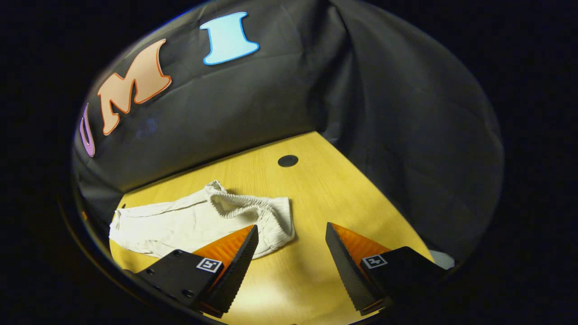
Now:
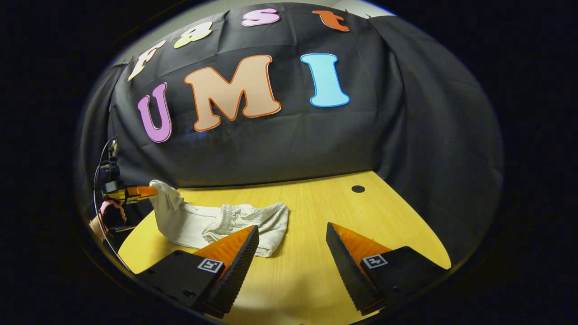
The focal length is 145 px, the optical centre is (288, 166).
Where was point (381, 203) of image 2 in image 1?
[321, 182]
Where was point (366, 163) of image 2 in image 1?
[304, 122]
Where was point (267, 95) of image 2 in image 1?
[155, 74]
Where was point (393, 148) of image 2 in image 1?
[340, 99]
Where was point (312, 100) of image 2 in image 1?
[206, 60]
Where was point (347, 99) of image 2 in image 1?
[254, 47]
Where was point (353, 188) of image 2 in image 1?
[281, 160]
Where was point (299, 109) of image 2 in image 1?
[191, 75]
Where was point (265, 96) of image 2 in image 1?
[154, 75]
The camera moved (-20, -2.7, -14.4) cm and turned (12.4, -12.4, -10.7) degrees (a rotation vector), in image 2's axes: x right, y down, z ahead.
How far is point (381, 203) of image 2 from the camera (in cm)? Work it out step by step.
Match in image 1: (321, 182)
Lens distortion: too large to triangulate
Depth by eye ≈ 40.7 cm
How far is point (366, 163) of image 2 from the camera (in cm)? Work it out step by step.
Match in image 1: (304, 122)
Lens distortion: too large to triangulate
Depth by eye ≈ 61.3 cm
